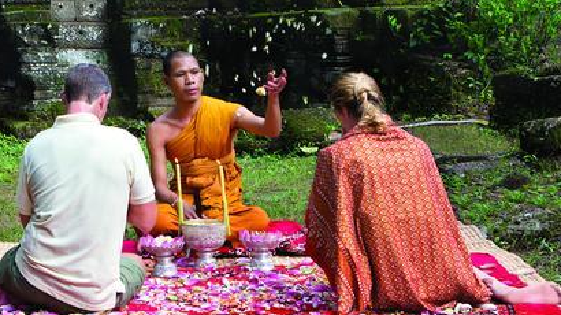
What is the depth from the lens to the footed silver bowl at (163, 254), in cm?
625.0
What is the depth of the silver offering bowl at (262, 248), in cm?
628.1
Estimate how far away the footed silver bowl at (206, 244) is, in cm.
635.5
